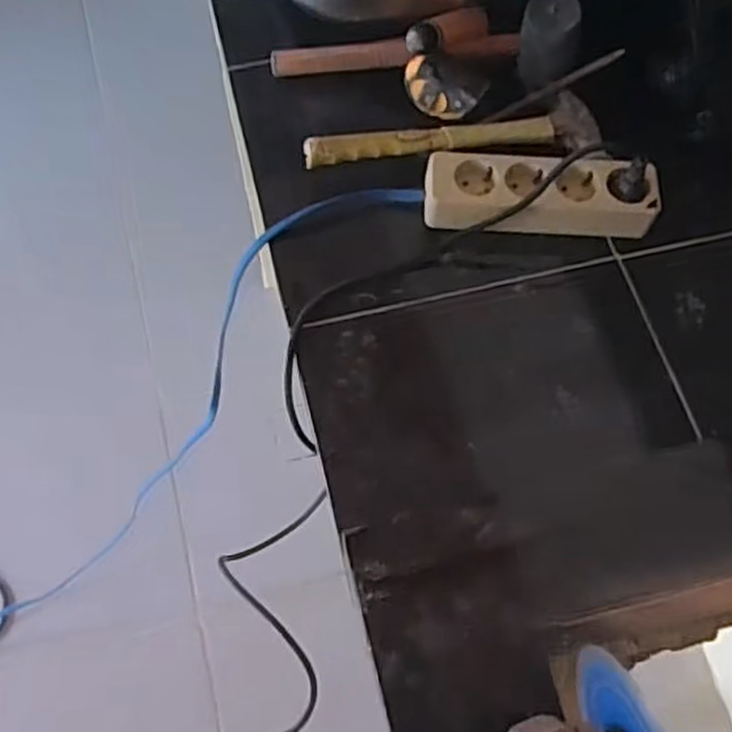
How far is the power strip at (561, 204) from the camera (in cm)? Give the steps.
Endpoints: (424, 189), (660, 200)
True size ~ 20.7 cm
Size in pixels = sqrt((660 - 424)**2 + (200 - 189)**2) = 236 px
Focal length ~ 730 px
Depth = focal length * true size / size in pixels = 730 * 20.7 / 236 = 64.0 cm
